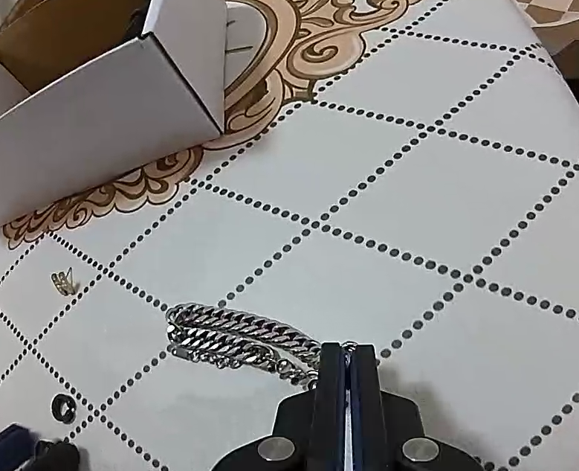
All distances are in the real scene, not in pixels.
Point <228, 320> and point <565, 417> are 5.0 inches apart.
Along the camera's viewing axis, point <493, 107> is 7.0 inches out.
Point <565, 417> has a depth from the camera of 4.7 inches.
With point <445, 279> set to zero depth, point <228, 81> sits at 3.4 inches.
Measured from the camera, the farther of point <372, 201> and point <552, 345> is point <372, 201>.
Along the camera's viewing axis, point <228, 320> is 6.9 inches out.
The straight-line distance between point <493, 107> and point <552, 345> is 4.1 inches.
